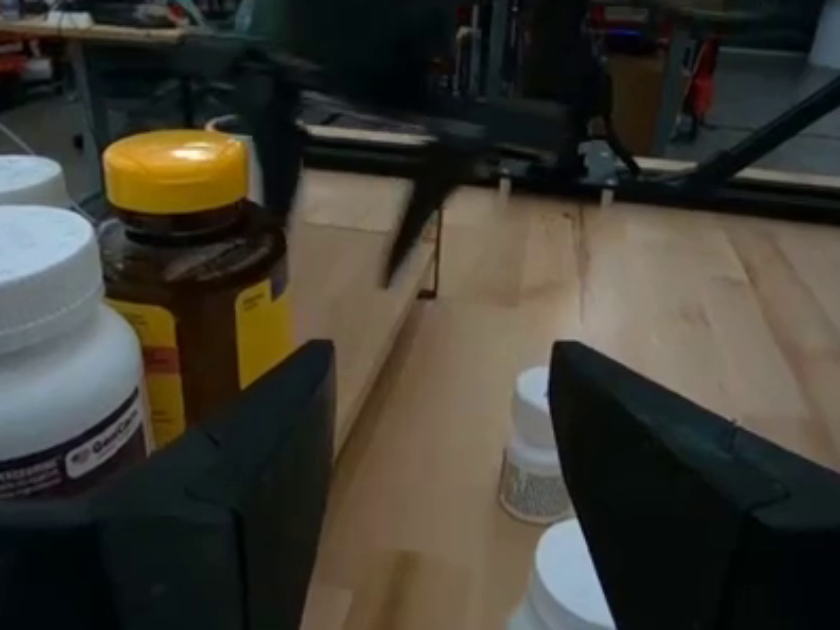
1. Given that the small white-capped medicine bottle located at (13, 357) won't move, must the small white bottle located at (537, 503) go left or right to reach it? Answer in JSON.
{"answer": "left"}
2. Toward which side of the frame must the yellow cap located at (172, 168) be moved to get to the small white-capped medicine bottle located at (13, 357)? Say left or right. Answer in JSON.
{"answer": "left"}
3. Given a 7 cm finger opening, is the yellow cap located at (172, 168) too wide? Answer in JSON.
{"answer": false}
